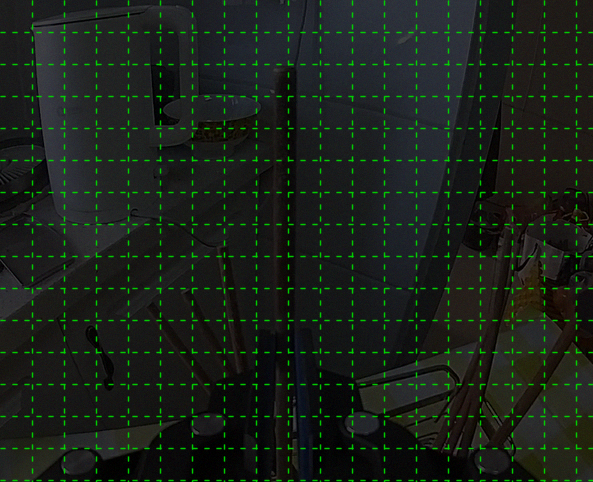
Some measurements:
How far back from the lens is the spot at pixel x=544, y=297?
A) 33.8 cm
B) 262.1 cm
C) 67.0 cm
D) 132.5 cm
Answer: D
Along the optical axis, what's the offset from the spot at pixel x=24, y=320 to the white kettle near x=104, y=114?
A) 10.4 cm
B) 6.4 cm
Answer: B
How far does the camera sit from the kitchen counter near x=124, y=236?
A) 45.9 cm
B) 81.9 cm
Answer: A
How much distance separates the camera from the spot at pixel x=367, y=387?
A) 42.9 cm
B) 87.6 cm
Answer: A
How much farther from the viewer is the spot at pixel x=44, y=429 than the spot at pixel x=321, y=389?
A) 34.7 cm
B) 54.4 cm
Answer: A
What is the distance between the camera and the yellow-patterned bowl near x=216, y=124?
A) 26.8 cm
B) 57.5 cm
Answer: B
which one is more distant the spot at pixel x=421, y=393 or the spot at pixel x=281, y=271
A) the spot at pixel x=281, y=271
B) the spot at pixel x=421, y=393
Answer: B
